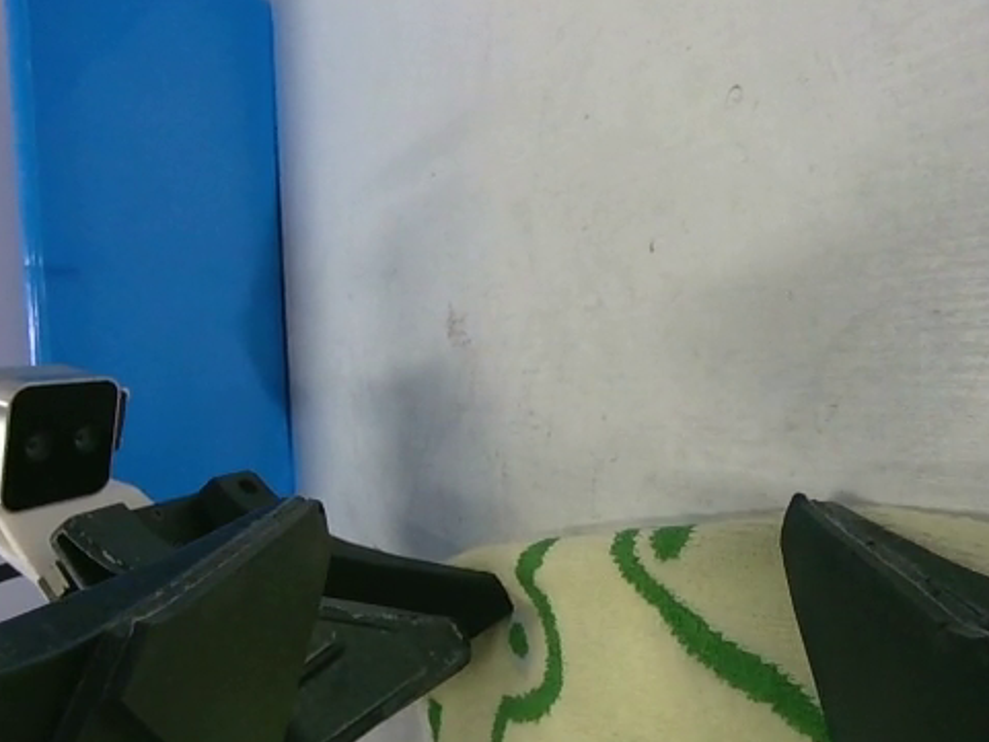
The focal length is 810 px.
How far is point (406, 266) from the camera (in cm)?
32.0
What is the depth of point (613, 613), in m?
0.202
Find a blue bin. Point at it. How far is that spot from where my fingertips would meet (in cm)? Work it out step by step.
Where the fingertips would meet: pixel (541, 506), depth ~ 14.9 cm
Blue bin: pixel (138, 48), depth ~ 41.1 cm
Ahead = object depth - fingertip depth = 41.1 - 14.9 = 26.2 cm
Right of the fingertips ~ -21.2 cm
Down from the fingertips ~ -20.1 cm
Straight-line distance = sqrt(ahead**2 + right**2 + down**2) = sqrt(26.2**2 + (-21.2)**2 + (-20.1)**2) = 39.2 cm
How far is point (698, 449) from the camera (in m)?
0.183
